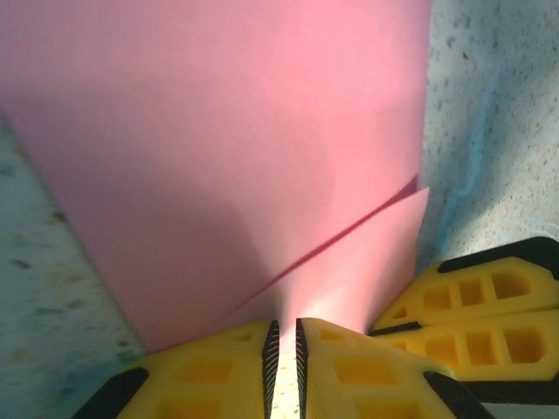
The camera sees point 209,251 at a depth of 7.2 cm.
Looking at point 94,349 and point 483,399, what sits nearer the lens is point 94,349.
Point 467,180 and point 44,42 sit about 15.0 cm from each other.
